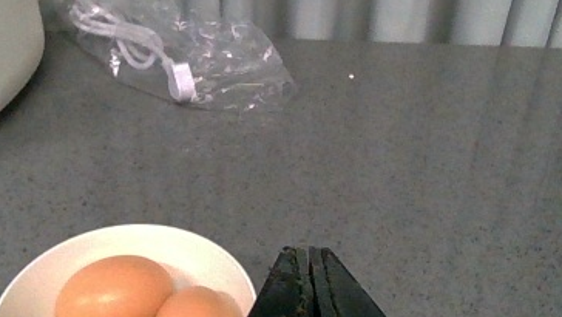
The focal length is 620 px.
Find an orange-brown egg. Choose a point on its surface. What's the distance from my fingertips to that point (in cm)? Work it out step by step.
Where the fingertips would meet: pixel (290, 266), depth ≈ 10.0 cm
Orange-brown egg: pixel (108, 302), depth ≈ 29.3 cm
Forward = object depth − fingertip depth = 29.3 − 10.0 = 19.3 cm
Right of the fingertips ≈ -7.1 cm
Down from the fingertips ≈ 6.1 cm
Distance = √(forward² + right² + down²) = √(19.3² + (-7.1)² + 6.1²) = 21.5 cm
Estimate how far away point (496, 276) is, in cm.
36.4
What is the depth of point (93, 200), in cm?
42.0
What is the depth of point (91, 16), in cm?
63.2
